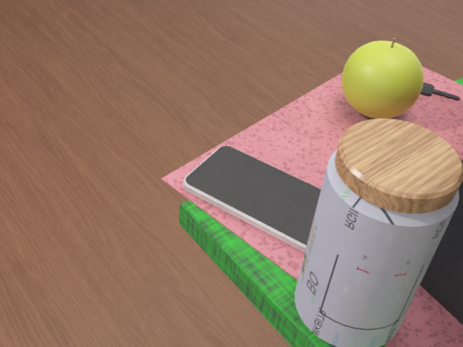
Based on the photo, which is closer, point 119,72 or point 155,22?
point 119,72

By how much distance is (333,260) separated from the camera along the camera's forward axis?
36.6 centimetres

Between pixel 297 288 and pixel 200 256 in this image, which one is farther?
pixel 200 256

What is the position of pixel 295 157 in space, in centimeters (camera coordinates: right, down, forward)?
(6.2, -1.5, 57.2)

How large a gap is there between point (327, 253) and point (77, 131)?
4.725ft

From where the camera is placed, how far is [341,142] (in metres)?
0.349

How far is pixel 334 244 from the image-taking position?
360 mm

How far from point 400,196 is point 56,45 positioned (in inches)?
75.90

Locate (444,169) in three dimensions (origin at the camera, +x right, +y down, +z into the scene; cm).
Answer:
(12.1, -0.2, 33.6)

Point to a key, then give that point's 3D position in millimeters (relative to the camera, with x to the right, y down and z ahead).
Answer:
[431,90], at (231, -96, 683)

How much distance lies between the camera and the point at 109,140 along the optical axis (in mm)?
1688

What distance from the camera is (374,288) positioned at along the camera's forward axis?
36.4 centimetres

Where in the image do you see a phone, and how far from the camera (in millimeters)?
[257, 194], 516 millimeters

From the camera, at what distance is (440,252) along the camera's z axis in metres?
0.436

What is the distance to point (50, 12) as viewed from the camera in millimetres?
2234

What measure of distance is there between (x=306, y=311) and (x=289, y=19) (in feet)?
6.872

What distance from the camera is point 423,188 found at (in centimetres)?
32.2

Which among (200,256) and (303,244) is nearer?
(303,244)

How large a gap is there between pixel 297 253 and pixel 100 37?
1.813 m
